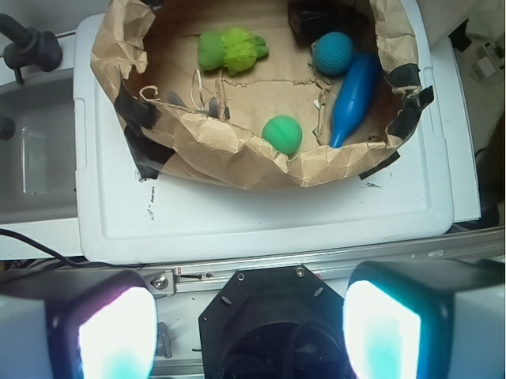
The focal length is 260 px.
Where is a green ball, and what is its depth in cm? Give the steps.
Position in the image: (283, 133)
Edge pixels: (270, 120), (298, 146)
Span in pixels = sqrt((298 - 270)^2 + (146 - 120)^2) = 38 px
Actual span ≈ 4.1 cm
Distance from the camera = focal length * actual span / span in pixels = 260 * 4.1 / 38 = 28.1 cm
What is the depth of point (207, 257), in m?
0.276
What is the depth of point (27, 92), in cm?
28.6
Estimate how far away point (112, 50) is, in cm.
19.2
